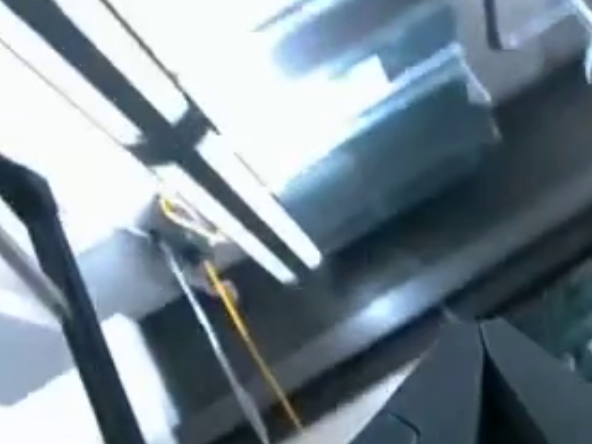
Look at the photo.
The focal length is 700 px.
**Estimate the camera's range to the ceiling seen at (389, 198). Use meters. Reply in plain English.**
Looks like 4.5 meters.

**What's the distance between the ceiling seen at (389, 198) and point (387, 18) in meters? Reply in plain English.**
Straight line: 1.5 meters.

**What is the distance between point (348, 39) and point (324, 127), measured point to point in meters? Reply in plain English.**
Around 0.6 meters.

